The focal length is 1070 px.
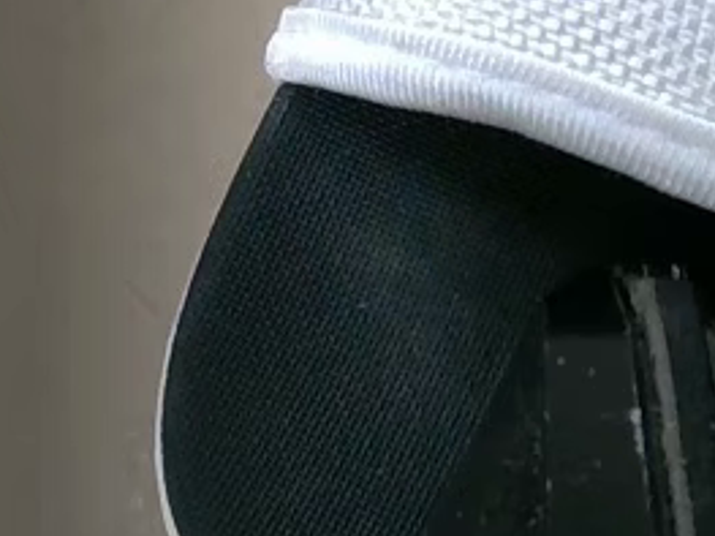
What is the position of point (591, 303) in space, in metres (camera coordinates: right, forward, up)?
(0.019, 0.086, -0.003)

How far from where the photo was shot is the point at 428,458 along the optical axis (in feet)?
0.296

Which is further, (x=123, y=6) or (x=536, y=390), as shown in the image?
(x=123, y=6)

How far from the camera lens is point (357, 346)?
93mm

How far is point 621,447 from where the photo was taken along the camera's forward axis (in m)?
0.066

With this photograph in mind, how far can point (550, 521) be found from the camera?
0.060 meters

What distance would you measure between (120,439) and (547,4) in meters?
0.065

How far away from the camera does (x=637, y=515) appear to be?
0.197 ft

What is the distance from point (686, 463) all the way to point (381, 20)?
0.131ft

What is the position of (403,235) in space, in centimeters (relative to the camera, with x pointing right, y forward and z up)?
(0.4, 9.3, 0.3)

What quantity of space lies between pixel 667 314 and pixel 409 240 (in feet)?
0.077

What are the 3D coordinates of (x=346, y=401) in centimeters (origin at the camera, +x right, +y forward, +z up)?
(-0.1, 9.3, -1.1)

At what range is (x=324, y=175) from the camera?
0.313 ft

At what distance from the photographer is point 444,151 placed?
9.2 centimetres

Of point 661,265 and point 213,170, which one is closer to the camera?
point 661,265

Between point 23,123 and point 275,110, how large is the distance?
4.3 centimetres

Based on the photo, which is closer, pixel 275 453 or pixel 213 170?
pixel 275 453

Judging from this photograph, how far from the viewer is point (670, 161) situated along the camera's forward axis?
0.072 metres

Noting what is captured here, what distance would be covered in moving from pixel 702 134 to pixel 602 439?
2.3cm

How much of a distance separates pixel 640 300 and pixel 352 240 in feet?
0.084

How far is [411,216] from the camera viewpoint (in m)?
0.093
